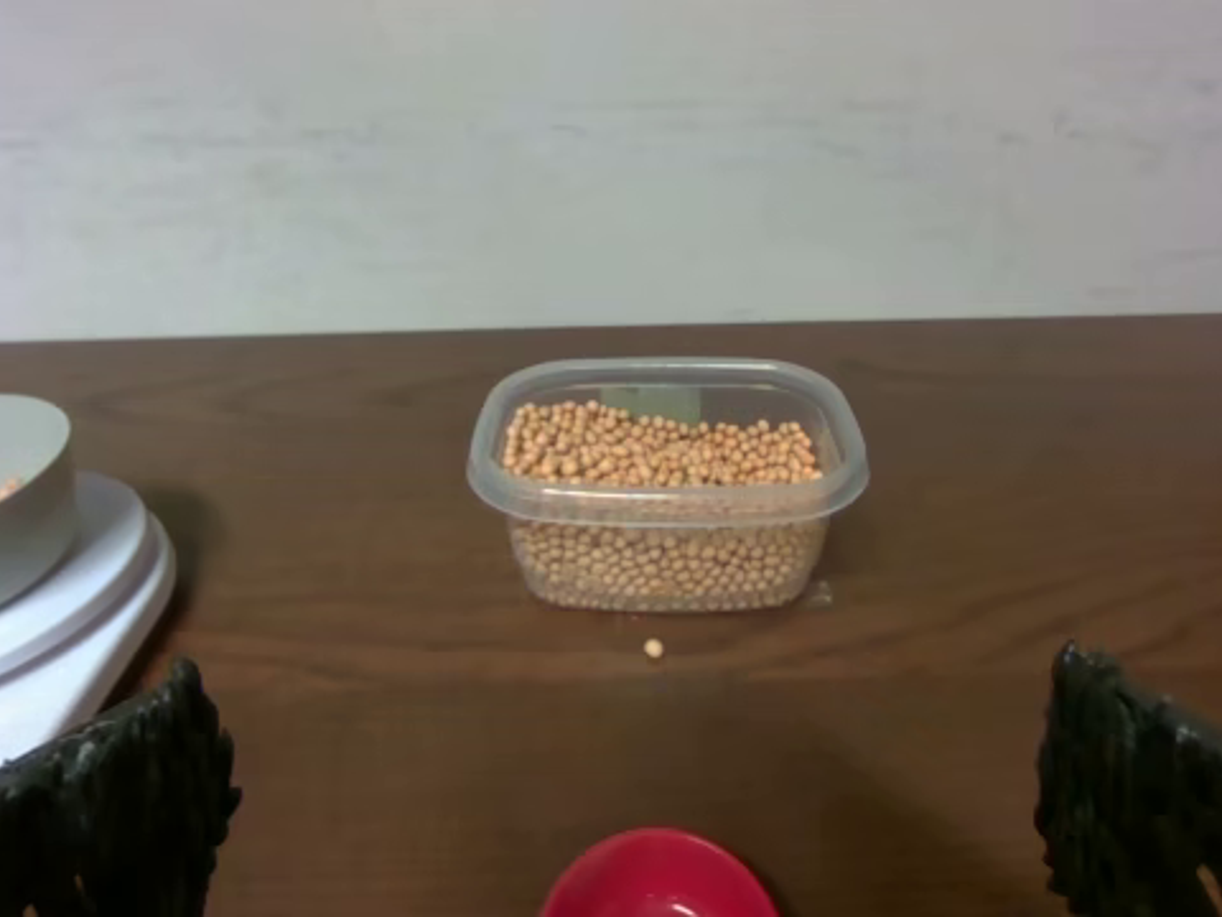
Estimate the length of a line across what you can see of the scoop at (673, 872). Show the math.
True span: about 4.9 cm
Edge pixels: (563, 872), (749, 872)
Apparent span = 749 - 563 = 186 px
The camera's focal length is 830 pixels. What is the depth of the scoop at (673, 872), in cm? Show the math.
Distance from the camera = focal length * true span / apparent span = 830 * 4.9 / 186 = 21.9 cm
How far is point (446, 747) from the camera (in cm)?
29.6
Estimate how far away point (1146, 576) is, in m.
0.370
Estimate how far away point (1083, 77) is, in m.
0.549
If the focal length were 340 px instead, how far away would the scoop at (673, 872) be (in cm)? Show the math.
Distance from the camera = focal length * true span / apparent span = 340 * 4.9 / 186 = 9.0 cm
